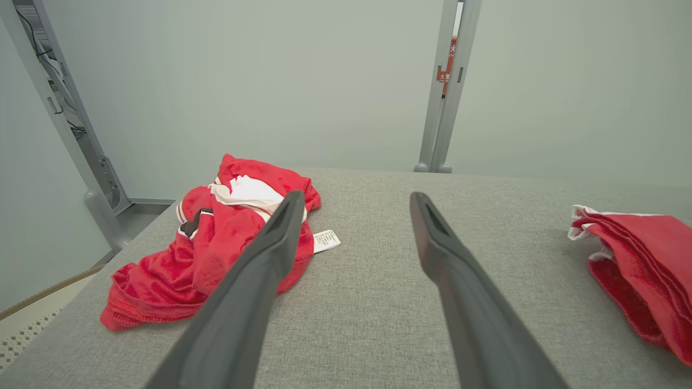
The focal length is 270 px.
Query: From this vantage point, how far off is the grey post at column 446, row 91?
(A) 1046 mm
(B) 1656 mm
(C) 660 mm
(D) 417 mm
Result: C
Query: Of the two, the spot at pixel column 583, row 35 and the crumpled garment at column 217, row 243, which is closest to the camera?
(A) the spot at pixel column 583, row 35
(B) the crumpled garment at column 217, row 243
Result: B
Query: Give me the depth of the spot at pixel column 167, row 289.
(A) 455 mm
(B) 211 mm
Result: B
Query: Distance of the spot at pixel column 288, row 374 from the lens?
(A) 1404 mm
(B) 710 mm
(C) 359 mm
(D) 181 mm
Result: D
Query: closest to cam between the spot at pixel column 421, row 199 and the spot at pixel column 208, row 211?
(A) the spot at pixel column 208, row 211
(B) the spot at pixel column 421, row 199
Result: B
Query: Give the depth of the spot at pixel column 68, row 370 relative to the camera.
(A) 647 mm
(B) 183 mm
(C) 344 mm
(D) 1217 mm
Result: B
Query: So how far away from us is the spot at pixel column 604, row 333 in this picture?
(A) 200 mm
(B) 320 mm
Result: A
Query: From the spot at pixel column 604, row 333, how far is the crumpled garment at column 217, row 243?
(A) 185 mm
(B) 314 mm
(C) 109 mm
Result: B
